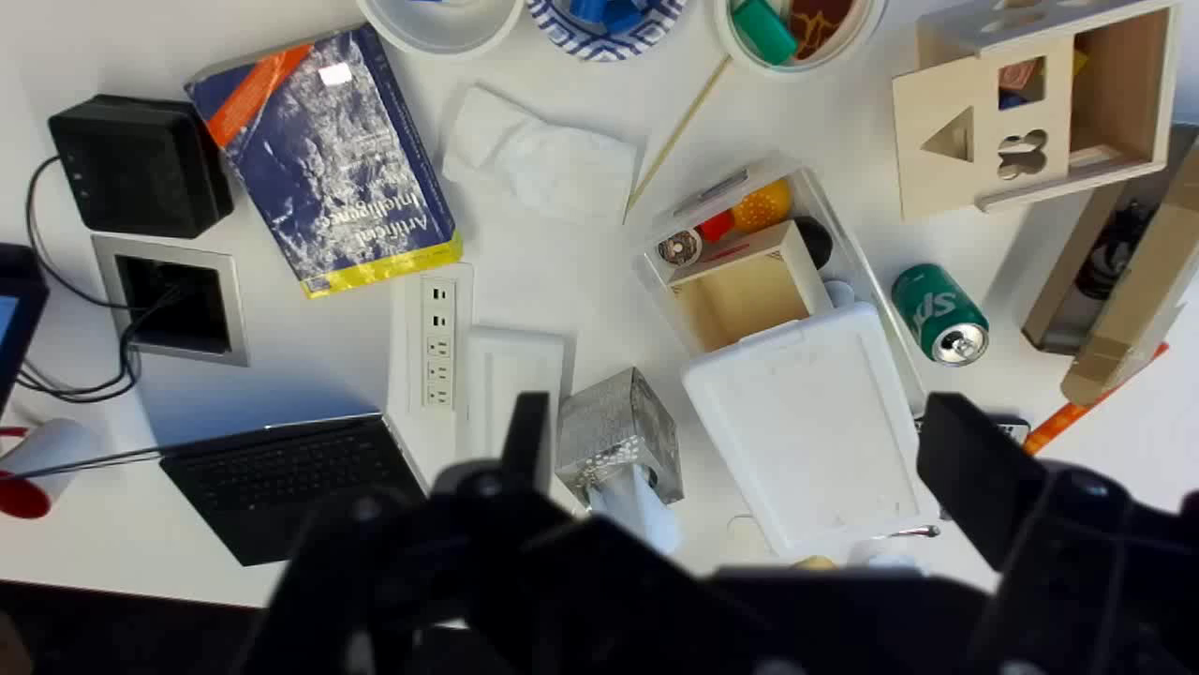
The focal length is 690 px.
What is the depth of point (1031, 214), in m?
0.740
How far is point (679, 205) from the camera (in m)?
0.738
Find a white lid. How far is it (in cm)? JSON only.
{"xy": [810, 430], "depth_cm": 73.8}
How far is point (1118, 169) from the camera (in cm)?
57.4
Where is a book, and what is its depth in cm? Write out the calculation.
Pixel: (328, 159)
Edges: (278, 52), (373, 283)
Size in pixels = sqrt((373 - 278)^2 + (283 - 52)^2) = 250 px
Real size ≈ 23.6 cm
Depth = focal length * real size / size in pixels = 690 * 23.6 / 250 = 65.1 cm
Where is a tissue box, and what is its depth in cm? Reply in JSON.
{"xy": [619, 437], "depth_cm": 74.4}
